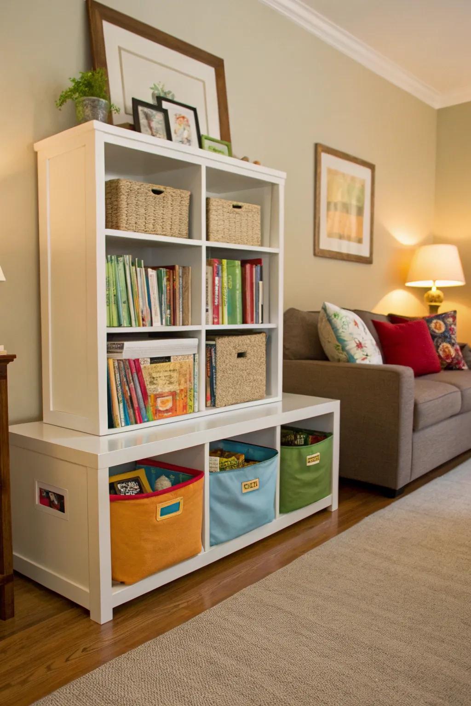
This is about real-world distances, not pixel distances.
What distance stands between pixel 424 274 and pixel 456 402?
160 cm

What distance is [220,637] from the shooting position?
1.58 m

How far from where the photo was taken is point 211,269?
229 cm

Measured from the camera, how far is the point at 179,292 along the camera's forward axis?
85.0 inches

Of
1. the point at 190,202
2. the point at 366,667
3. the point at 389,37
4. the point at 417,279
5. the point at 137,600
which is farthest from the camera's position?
the point at 417,279

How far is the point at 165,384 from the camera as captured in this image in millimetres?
2072

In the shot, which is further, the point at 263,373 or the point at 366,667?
the point at 263,373

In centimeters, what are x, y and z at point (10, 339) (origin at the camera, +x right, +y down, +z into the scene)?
(-82, -5, 209)

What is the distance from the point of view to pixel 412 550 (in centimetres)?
216

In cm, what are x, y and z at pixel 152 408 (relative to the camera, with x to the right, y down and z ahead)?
(-29, 20, 203)

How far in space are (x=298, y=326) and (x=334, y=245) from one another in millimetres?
910

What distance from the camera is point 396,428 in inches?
105

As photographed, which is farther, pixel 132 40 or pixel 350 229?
pixel 350 229

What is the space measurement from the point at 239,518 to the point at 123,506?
0.53 metres

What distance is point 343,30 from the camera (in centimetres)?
362

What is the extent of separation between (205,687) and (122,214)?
55.9 inches

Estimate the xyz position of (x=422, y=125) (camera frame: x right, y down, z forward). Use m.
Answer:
(1.54, -1.87, 4.74)

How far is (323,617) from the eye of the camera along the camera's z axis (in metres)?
1.69

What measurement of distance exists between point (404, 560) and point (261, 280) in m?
1.26

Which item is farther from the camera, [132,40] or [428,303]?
[428,303]

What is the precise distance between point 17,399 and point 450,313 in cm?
300

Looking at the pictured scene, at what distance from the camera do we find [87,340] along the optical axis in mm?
1884

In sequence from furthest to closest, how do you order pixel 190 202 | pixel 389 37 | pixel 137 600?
pixel 389 37 > pixel 190 202 > pixel 137 600
